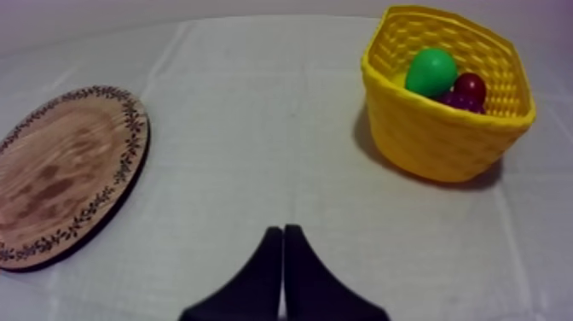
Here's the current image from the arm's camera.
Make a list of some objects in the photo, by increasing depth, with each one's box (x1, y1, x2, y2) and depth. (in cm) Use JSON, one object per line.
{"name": "yellow basket", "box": [362, 6, 535, 182], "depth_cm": 27.8}
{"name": "round wooden board", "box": [0, 86, 149, 271], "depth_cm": 34.3}
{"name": "dark red ball", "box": [454, 73, 487, 104], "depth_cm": 37.2}
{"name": "green plastic egg", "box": [406, 48, 458, 97], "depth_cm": 38.1}

